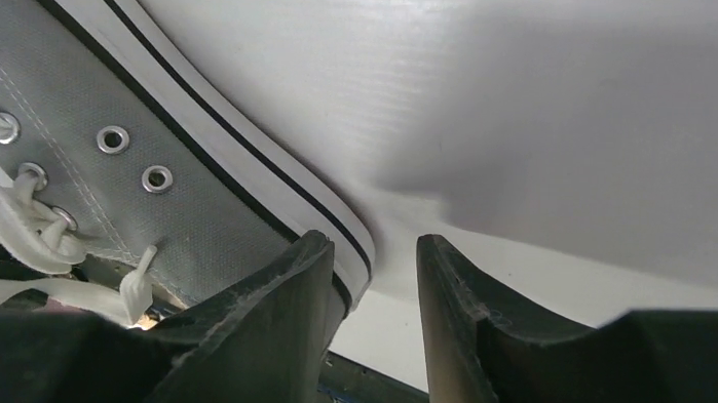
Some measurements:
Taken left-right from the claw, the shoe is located 7.3 centimeters left.
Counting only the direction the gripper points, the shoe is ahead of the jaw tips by 1.0 centimeters.
